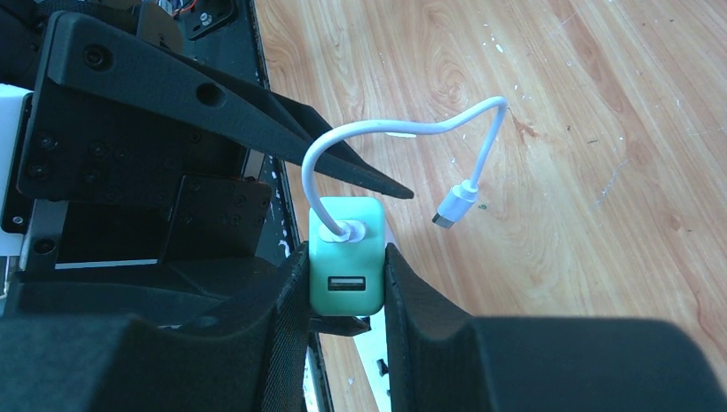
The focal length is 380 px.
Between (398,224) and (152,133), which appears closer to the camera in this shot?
(152,133)

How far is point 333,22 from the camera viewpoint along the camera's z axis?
377 millimetres

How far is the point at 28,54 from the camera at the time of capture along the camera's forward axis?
0.553 feet

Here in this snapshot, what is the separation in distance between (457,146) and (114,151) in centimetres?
23.5

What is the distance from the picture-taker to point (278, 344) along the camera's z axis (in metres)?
0.077

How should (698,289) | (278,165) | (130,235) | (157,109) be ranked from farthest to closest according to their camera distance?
(278,165)
(698,289)
(130,235)
(157,109)

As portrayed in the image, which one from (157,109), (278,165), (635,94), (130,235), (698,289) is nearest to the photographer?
(157,109)

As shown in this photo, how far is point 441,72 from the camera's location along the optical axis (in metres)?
0.321

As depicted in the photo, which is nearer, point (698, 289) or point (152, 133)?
point (152, 133)

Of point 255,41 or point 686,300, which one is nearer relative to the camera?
point 686,300

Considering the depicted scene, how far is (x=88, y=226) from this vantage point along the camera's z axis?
14.1 centimetres

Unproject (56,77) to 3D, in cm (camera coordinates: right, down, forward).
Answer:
(-8.8, -3.7, 10.9)

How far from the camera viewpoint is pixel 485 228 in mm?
280

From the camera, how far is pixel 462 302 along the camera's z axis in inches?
10.80

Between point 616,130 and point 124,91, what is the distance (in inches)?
11.36

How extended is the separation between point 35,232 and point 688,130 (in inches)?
13.71

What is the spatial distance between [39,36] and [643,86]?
1.174ft

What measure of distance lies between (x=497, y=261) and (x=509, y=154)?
81mm

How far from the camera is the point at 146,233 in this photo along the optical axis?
15.7 centimetres

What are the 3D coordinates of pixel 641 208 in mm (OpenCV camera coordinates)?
(181, 2, 246)

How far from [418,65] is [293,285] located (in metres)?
0.278

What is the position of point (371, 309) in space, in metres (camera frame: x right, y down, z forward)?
(0.003, 0.034, 0.128)

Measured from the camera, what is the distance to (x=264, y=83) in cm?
40.1
